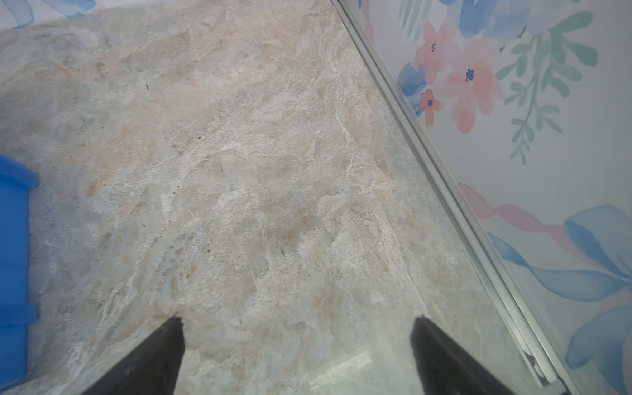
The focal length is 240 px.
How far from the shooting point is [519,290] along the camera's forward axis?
30.0 centimetres

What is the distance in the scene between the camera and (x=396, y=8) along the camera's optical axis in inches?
14.39

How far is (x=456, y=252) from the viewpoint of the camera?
27.9 centimetres

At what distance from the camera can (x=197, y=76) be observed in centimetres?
32.7

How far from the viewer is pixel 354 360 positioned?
234 millimetres

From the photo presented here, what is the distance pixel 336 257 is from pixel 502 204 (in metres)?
0.213

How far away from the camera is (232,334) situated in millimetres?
229

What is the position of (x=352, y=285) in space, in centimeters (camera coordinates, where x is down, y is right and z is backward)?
(8.6, 3.6, -25.6)

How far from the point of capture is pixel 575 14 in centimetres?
20.3

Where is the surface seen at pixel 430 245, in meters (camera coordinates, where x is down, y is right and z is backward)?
(0.050, 0.126, -0.279)

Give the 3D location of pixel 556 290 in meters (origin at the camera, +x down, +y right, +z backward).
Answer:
(0.093, 0.256, -0.278)

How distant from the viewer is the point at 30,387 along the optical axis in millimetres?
196

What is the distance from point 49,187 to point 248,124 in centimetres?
23.4

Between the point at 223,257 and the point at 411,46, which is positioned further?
the point at 411,46

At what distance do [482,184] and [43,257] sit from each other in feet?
1.656

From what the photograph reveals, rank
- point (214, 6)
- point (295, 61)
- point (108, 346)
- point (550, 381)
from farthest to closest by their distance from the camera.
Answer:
point (214, 6), point (295, 61), point (550, 381), point (108, 346)

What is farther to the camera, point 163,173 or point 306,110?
point 306,110

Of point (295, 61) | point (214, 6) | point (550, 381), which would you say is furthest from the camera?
point (214, 6)

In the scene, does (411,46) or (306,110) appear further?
(411,46)

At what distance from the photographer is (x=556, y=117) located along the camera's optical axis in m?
0.233

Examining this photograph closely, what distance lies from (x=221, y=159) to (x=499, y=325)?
13.51 inches

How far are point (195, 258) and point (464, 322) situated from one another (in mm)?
281

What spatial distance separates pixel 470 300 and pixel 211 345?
0.858ft
